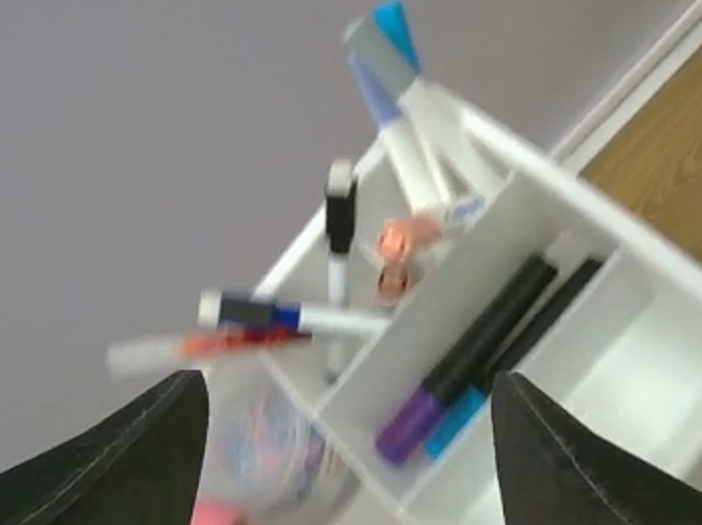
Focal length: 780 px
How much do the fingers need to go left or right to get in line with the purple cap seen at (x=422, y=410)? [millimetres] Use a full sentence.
Lining my fingers up with the purple cap seen at (x=422, y=410) takes a sideways move of 23 millimetres to the right.
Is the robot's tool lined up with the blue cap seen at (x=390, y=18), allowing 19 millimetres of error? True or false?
false
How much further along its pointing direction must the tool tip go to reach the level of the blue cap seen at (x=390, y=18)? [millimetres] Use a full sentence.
Moving straight along its axis, the tool tip reaches the level of the blue cap seen at (x=390, y=18) after 189 millimetres.
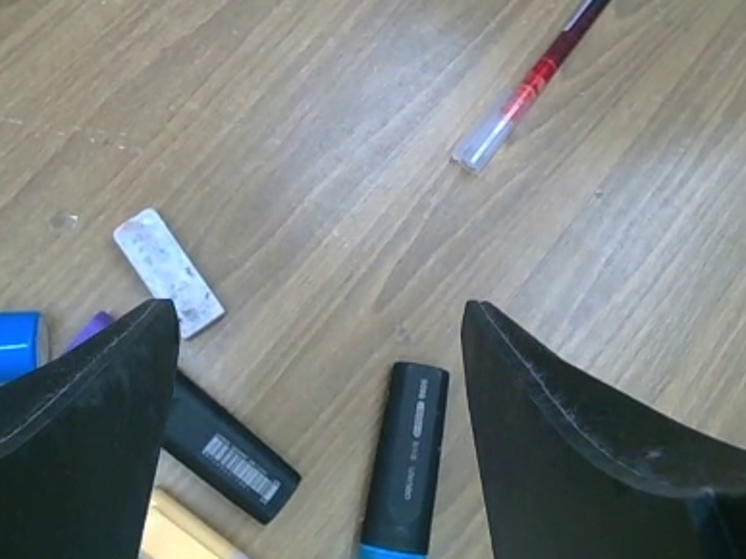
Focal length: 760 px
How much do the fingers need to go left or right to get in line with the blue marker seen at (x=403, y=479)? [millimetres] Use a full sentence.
Lining my fingers up with the blue marker seen at (x=403, y=479) takes a sideways move of 28 millimetres to the right.
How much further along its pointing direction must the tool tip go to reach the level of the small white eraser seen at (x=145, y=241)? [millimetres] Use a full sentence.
Moving straight along its axis, the tool tip reaches the level of the small white eraser seen at (x=145, y=241) after 111 millimetres.
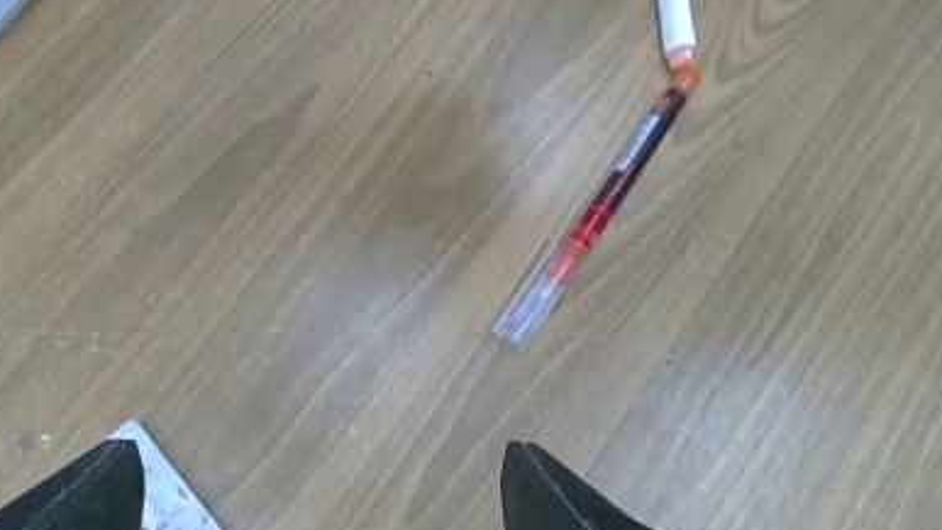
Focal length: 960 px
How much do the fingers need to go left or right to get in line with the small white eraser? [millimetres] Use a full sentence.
Lining my fingers up with the small white eraser takes a sideways move of 57 millimetres to the left.
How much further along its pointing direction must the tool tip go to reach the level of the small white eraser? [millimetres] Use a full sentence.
Moving straight along its axis, the tool tip reaches the level of the small white eraser after 83 millimetres.
